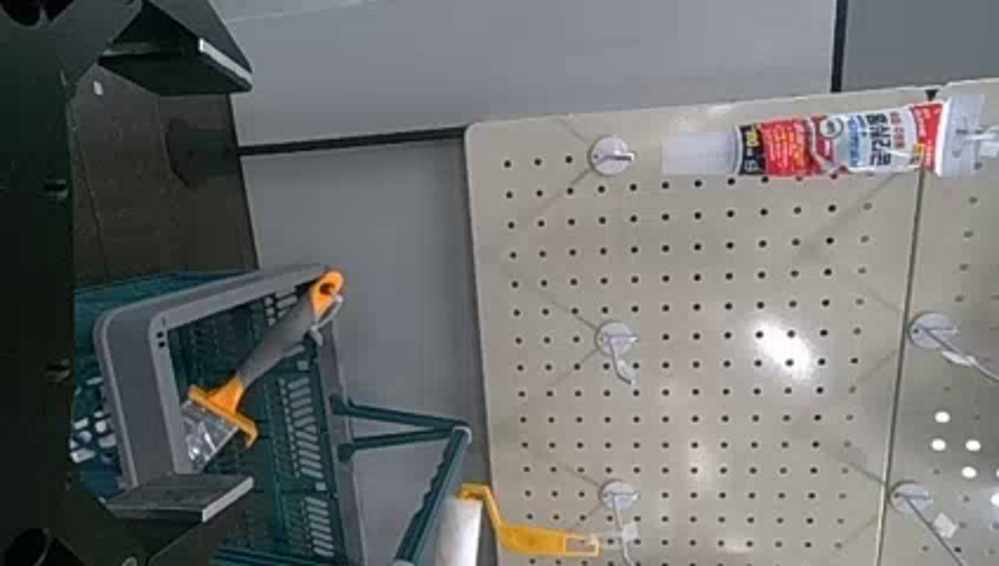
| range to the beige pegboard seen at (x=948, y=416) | 477 millimetres |
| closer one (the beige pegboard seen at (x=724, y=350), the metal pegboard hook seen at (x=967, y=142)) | the metal pegboard hook |
